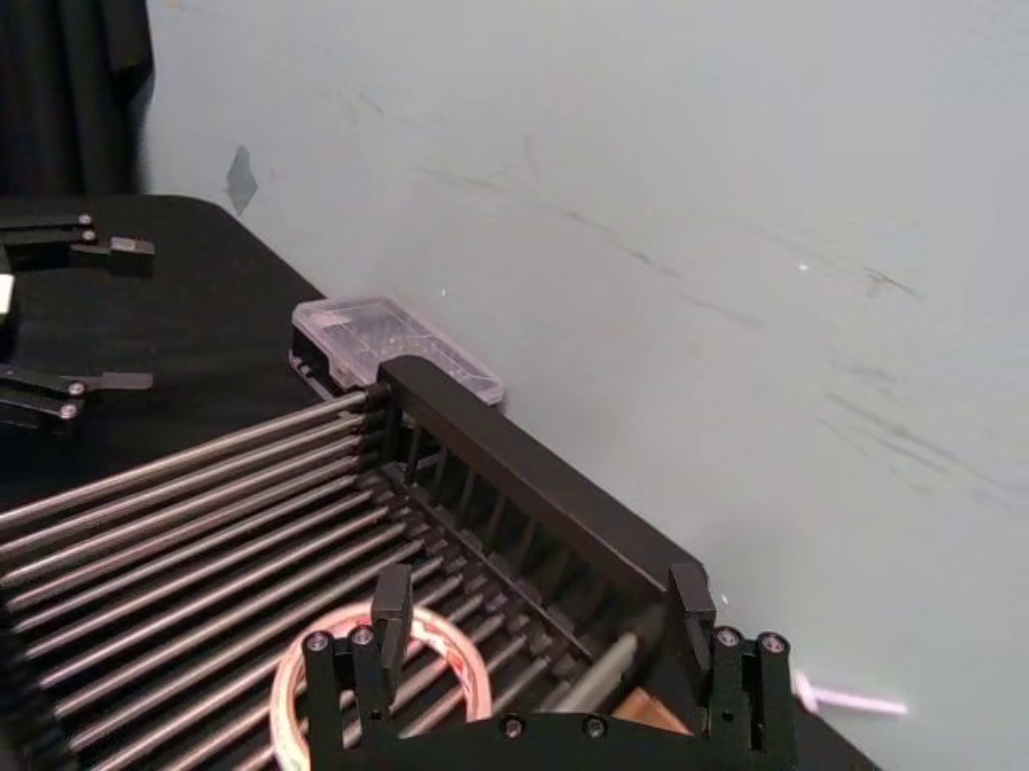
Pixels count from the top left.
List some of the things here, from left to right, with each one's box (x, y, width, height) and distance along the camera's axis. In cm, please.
- black curtain: [0, 0, 153, 196]; 79.9 cm
- black metal roller rack: [0, 358, 696, 413]; 29.7 cm
- copper tape ring: [270, 602, 222, 169]; 30.9 cm
- clear plastic box: [293, 297, 212, 108]; 47.6 cm
- pink plastic stick: [794, 671, 114, 45]; 34.4 cm

